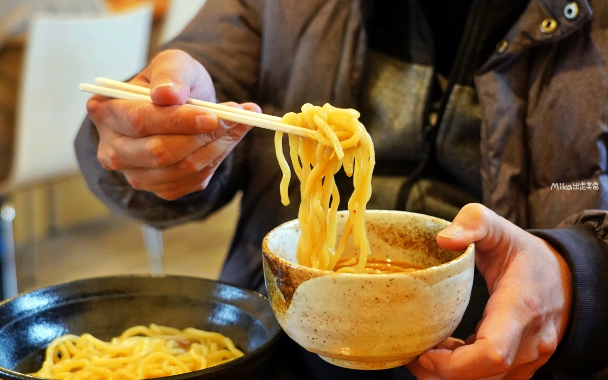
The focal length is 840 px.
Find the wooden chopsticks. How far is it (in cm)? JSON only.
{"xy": [212, 107], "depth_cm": 57.5}
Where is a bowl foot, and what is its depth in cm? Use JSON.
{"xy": [367, 364], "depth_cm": 49.7}
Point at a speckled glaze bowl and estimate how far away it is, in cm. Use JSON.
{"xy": [371, 298], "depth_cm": 46.3}
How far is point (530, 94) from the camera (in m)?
0.69
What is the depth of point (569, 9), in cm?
65.2
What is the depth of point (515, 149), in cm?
68.5
